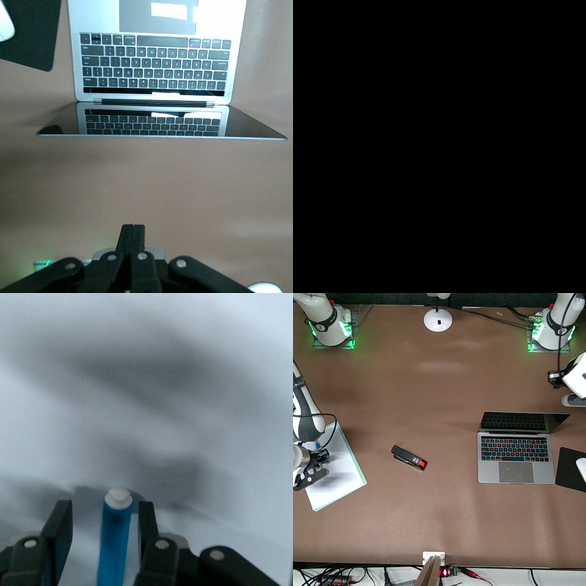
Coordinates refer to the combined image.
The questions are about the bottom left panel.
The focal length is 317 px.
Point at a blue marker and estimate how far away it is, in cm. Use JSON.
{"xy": [113, 544], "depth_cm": 17.6}
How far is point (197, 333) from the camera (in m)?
0.15
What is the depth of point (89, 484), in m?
0.18
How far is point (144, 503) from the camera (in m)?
0.15
